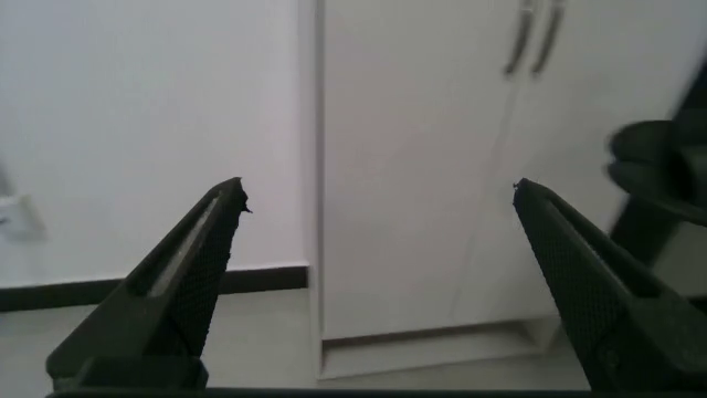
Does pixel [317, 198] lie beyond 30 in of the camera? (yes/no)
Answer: no
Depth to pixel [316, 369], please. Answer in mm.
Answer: 674 mm
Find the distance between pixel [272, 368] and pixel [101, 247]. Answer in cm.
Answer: 42.3 cm
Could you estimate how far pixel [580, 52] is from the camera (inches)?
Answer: 16.6 in
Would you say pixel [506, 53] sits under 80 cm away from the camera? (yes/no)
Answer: yes
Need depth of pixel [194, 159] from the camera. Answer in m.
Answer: 0.669 m
